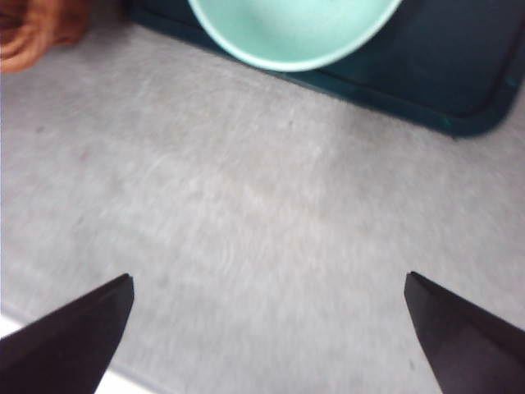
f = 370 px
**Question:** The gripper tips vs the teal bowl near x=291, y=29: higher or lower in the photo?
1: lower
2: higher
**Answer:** 1

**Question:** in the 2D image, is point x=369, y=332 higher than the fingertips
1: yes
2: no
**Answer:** 2

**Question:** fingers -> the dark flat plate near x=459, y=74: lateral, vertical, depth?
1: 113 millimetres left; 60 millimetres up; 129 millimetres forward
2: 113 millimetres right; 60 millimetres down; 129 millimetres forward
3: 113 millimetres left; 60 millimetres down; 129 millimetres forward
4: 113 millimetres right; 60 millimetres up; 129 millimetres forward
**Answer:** 4

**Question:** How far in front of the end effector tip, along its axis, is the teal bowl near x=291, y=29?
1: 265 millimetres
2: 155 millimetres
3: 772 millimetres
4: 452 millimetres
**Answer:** 2

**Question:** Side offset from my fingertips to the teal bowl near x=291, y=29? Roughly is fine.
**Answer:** 14 millimetres right

